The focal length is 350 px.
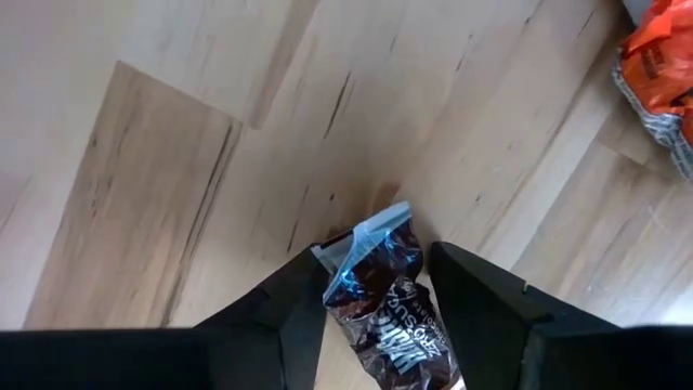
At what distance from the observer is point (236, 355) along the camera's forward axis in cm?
4.1

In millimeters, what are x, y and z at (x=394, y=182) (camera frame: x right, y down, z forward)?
(11, -3, 93)

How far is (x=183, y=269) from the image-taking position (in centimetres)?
9.6

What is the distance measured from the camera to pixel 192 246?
0.10 metres

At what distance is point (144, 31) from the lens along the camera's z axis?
0.08 meters

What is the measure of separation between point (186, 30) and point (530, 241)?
103mm

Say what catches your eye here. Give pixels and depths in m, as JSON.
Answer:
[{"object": "dark brown candy bar", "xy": [382, 307], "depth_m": 0.088}]

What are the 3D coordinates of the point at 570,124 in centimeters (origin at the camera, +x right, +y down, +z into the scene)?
(5.5, -1.8, 8.7)

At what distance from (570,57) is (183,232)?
0.351 feet

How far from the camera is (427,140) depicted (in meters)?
0.09

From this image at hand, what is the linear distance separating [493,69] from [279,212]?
0.210 ft

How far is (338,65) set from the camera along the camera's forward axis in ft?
0.28

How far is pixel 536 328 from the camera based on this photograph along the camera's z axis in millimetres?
57

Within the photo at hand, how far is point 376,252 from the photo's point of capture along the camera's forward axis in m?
0.09
